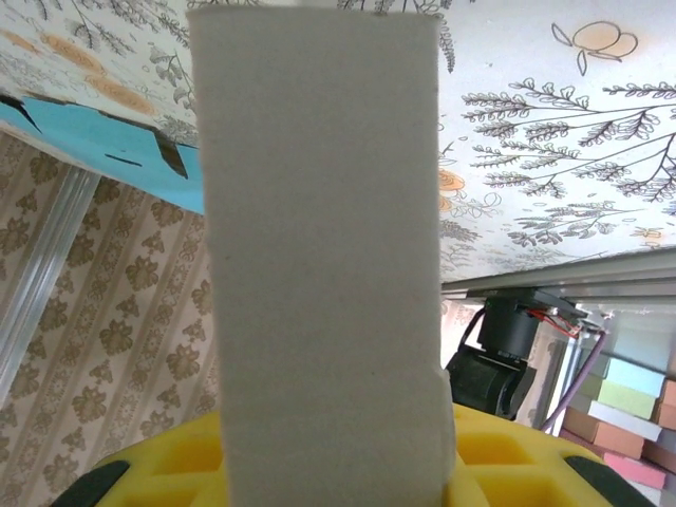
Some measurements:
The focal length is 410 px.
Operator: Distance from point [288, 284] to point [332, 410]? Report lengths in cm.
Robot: 1.7
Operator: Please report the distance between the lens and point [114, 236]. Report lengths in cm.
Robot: 83.0
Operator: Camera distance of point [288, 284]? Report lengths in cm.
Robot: 5.2
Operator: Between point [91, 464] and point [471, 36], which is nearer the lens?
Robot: point [471, 36]
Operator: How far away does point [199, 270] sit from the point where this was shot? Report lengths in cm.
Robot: 82.6
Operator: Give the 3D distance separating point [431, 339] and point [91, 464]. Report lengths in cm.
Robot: 96.1
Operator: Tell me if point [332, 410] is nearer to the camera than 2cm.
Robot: no
